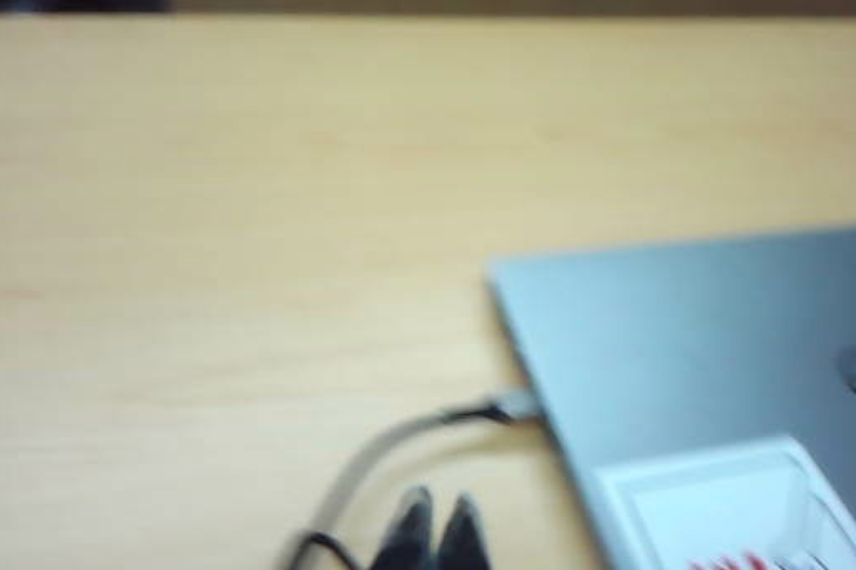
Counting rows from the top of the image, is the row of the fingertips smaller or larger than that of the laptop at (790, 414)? The row number is larger for the fingertips.
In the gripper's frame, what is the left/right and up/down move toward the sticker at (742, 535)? Approximately 9.3 cm to the right and 15.5 cm down.
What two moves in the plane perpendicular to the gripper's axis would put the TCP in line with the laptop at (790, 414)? Aligning the claw with the laptop at (790, 414) in the end effector's frame takes 12.9 cm to the right and 15.2 cm down.
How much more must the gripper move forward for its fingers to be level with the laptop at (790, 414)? Approx. 18.5 cm.
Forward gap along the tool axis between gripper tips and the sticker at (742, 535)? Approx. 12.5 cm.
